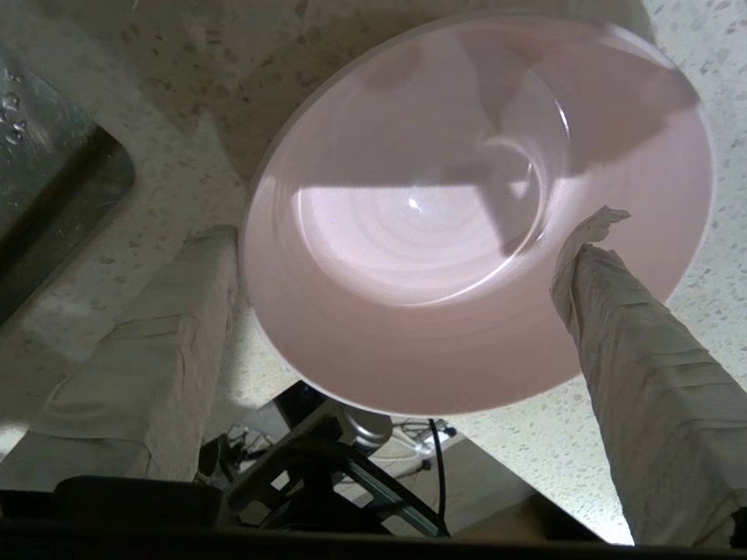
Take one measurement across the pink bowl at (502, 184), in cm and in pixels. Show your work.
Actual span ≈ 11.7 cm
Edges: (290, 365), (659, 52)
Span in the image = √((659 - 290)² + (365 - 52)²) = 484 px
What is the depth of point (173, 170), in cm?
15.6
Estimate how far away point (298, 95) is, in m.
0.146
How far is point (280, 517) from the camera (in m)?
0.340
